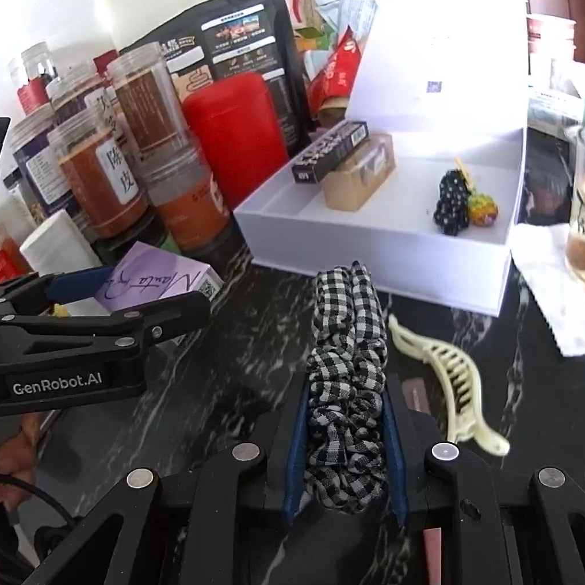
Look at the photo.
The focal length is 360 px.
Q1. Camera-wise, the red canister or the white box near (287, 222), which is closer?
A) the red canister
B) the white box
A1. B) the white box

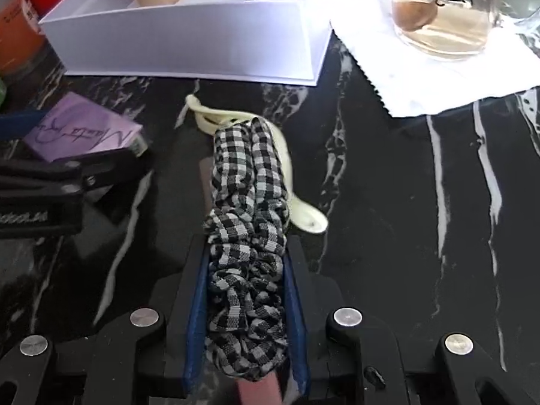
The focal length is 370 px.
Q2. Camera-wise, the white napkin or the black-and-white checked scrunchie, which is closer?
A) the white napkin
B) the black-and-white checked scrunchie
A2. B) the black-and-white checked scrunchie

